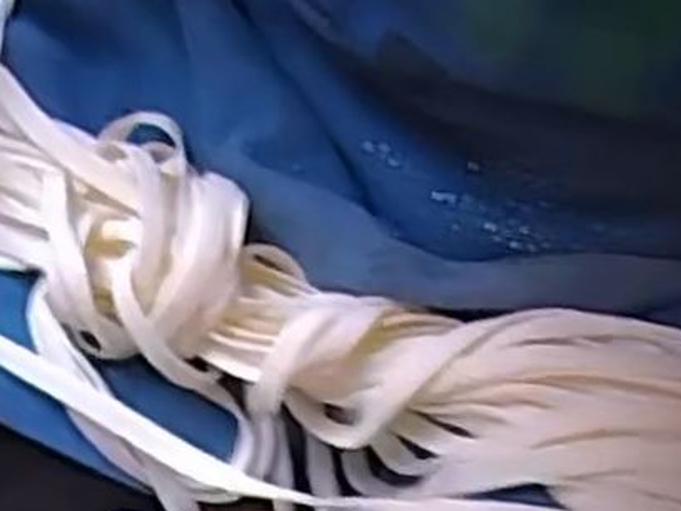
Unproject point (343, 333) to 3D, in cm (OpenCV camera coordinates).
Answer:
(0.1, 2.1, 34.9)

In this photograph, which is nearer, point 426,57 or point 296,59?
point 426,57

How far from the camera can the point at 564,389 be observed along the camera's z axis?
1.109 ft

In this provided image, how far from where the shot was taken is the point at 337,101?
383 millimetres

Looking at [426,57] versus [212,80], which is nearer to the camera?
[426,57]

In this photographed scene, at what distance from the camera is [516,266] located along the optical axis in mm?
358

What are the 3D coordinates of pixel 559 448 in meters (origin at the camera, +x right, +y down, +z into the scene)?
(0.057, 0.050, 0.330)

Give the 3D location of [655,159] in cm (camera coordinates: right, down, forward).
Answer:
(8.5, -2.6, 34.1)

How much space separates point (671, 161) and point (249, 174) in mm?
121

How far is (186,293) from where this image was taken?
349 mm

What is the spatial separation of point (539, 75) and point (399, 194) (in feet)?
0.243

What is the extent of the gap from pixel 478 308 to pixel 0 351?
5.31 inches

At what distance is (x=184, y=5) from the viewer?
1.289 feet

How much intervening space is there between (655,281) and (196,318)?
0.129 meters

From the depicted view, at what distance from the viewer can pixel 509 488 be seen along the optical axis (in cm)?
33.3

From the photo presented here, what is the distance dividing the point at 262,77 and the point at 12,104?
3.16 inches

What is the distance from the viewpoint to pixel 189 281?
350 mm

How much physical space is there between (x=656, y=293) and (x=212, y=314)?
0.408 ft

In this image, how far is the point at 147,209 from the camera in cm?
35.4

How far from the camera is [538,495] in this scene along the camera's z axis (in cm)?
32.7
